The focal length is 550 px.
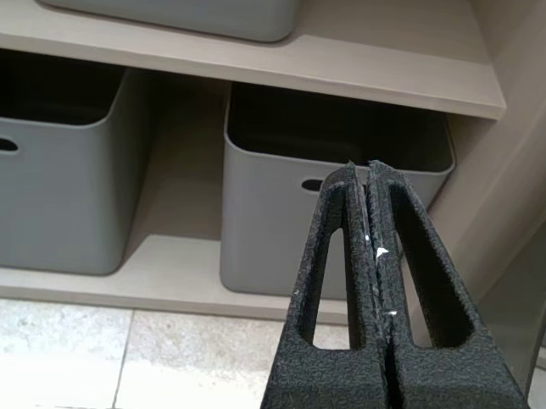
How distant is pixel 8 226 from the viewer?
69.8 centimetres

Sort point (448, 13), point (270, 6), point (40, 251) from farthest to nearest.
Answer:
point (40, 251)
point (448, 13)
point (270, 6)

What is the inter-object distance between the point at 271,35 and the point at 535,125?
0.245 metres

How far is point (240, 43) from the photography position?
0.499 metres

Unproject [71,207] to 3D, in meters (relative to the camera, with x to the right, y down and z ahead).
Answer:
(-0.235, 0.004, 0.663)

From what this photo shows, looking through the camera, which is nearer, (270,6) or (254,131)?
(270,6)

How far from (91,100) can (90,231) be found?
25.0 cm

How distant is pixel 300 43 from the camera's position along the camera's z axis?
0.516 metres

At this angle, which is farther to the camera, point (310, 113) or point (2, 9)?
point (310, 113)

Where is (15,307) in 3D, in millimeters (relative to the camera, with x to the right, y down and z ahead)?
(-356, 143, 790)

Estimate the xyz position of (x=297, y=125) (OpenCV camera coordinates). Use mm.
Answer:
(40, -130, 901)

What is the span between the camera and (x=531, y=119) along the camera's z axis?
45.9 cm

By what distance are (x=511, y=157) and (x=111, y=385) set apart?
1.872 feet

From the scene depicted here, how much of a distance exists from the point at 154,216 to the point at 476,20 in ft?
1.788

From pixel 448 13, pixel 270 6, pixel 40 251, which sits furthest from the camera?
pixel 40 251

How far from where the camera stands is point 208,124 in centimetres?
101.6

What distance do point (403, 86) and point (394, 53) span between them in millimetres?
51

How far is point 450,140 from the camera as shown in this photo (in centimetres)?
61.6

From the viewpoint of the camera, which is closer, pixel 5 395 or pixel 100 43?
pixel 100 43

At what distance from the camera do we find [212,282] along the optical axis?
811mm

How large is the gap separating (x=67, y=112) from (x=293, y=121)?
34.9 centimetres

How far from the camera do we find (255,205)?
638mm

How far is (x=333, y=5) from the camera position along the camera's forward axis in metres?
0.571
